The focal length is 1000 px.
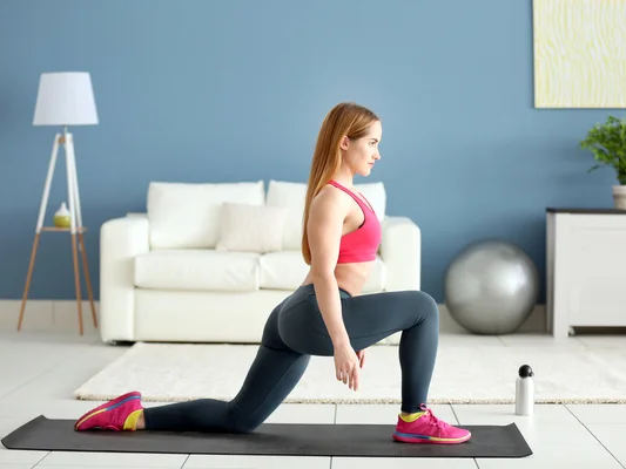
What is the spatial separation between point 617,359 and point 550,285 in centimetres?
103

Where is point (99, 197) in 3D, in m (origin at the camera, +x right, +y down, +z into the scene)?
(-1.30, -0.22, 6.05)

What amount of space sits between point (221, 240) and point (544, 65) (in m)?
2.17

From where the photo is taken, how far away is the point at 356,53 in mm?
5935

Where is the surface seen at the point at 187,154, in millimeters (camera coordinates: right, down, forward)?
(-757, -485, 6012)

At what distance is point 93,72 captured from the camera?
5994 millimetres

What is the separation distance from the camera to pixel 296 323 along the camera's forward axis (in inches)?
110

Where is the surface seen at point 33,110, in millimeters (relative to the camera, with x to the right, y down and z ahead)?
(-1688, -748, 6033)

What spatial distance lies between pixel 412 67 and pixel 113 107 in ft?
5.95

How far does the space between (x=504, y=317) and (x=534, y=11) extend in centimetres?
184

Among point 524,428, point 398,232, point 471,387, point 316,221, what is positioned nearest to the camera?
point 316,221

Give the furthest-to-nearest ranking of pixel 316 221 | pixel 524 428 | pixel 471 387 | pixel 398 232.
1. pixel 398 232
2. pixel 471 387
3. pixel 524 428
4. pixel 316 221

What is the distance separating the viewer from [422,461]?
9.29ft

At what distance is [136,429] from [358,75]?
3313 millimetres

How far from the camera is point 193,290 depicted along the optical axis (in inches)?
200

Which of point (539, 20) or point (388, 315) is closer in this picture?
point (388, 315)

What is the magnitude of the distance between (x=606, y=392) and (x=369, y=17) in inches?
115

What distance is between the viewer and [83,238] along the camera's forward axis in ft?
19.9

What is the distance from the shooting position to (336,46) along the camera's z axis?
19.5 ft

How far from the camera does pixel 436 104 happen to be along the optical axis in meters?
5.93

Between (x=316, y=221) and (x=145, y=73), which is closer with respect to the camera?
(x=316, y=221)

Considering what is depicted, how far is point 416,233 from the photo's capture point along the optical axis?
513 centimetres
